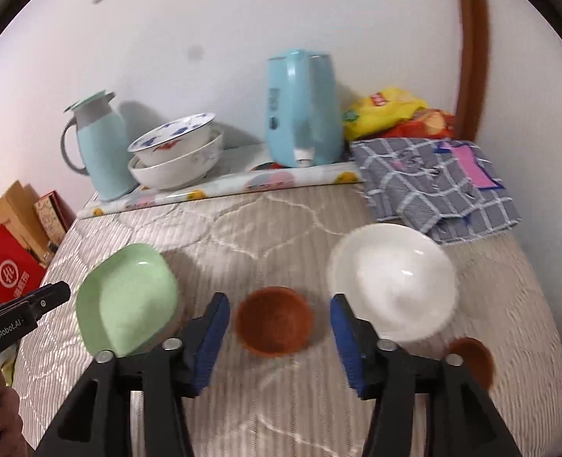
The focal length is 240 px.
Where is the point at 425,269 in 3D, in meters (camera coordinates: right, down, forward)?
(0.144, 0.040, 0.205)

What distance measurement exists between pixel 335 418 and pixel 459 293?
0.196 metres

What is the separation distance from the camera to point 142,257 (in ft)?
0.898

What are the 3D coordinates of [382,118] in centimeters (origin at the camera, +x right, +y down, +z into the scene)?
(18.9, -20.6, 38.2)

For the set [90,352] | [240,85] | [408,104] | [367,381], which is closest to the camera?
[367,381]

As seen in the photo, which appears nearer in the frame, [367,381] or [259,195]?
[367,381]

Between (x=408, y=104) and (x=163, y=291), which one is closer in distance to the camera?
(x=163, y=291)

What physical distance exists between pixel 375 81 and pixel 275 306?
1.636 ft

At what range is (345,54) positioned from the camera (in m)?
0.389

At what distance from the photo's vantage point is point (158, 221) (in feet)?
1.195

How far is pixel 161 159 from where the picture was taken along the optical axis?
0.351 m

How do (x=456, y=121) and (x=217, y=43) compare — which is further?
(x=456, y=121)

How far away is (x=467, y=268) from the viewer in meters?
0.238

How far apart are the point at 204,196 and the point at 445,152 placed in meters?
0.404

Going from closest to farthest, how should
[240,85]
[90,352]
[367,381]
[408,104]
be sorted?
[367,381] → [90,352] → [408,104] → [240,85]

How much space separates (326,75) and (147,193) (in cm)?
38.0

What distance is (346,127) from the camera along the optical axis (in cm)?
40.6

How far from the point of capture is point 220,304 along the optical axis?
103 mm

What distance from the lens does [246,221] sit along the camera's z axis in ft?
1.118

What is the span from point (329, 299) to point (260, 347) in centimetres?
9.1

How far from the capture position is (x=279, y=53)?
0.389m

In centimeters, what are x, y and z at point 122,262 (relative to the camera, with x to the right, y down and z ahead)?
(-21.4, 4.4, 26.8)

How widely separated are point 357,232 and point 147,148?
0.338 metres
